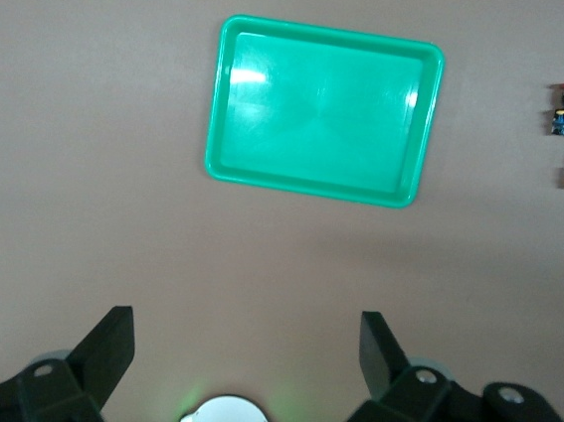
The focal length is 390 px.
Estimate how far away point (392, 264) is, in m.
0.651
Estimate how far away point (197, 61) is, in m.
0.608
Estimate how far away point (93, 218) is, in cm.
66.0
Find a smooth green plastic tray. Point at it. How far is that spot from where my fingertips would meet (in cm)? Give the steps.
Where the fingertips would meet: pixel (247, 333), depth ≈ 16.4 cm
Smooth green plastic tray: pixel (322, 111), depth ≈ 61.3 cm
Forward = object depth - fingertip depth = 61.3 - 16.4 = 44.9 cm
Right of the fingertips ≈ 9.1 cm
Down from the fingertips ≈ -18.4 cm
Straight-line distance = √(forward² + right² + down²) = √(44.9² + 9.1² + (-18.4)²) = 49.4 cm
